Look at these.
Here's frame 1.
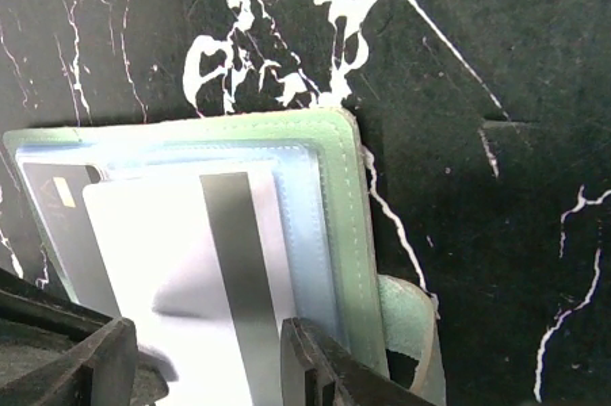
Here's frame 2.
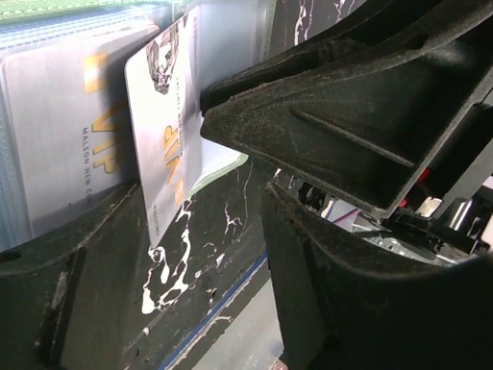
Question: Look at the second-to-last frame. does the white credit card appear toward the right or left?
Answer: left

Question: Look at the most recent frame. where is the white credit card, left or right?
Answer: left

